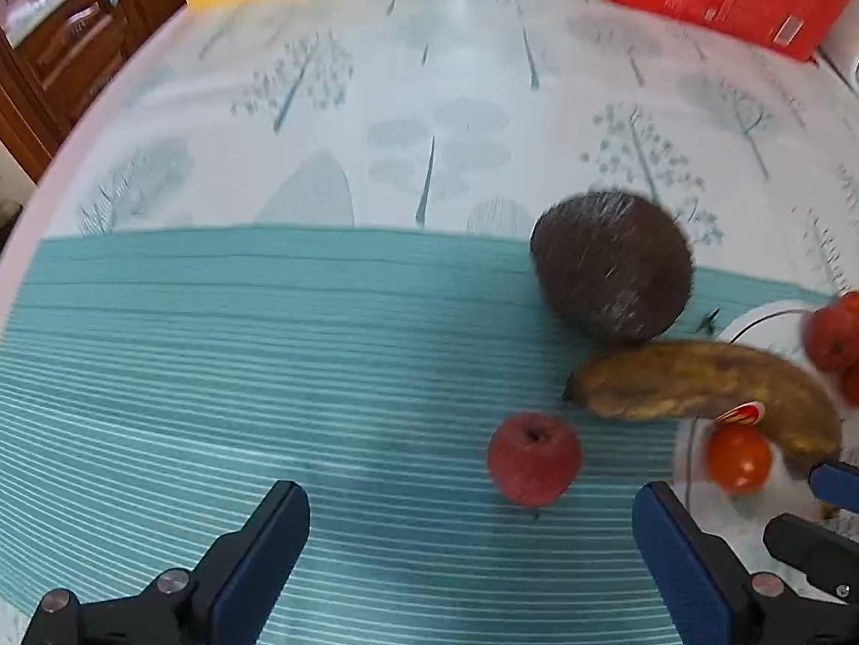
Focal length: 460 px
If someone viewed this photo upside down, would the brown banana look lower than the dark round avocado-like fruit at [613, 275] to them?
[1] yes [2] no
2
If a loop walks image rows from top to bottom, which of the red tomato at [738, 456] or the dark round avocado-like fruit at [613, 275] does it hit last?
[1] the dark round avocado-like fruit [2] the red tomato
2
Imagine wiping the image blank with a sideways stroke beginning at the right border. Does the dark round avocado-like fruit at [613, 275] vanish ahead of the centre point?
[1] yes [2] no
1
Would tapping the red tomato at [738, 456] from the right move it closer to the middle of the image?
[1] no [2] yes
2
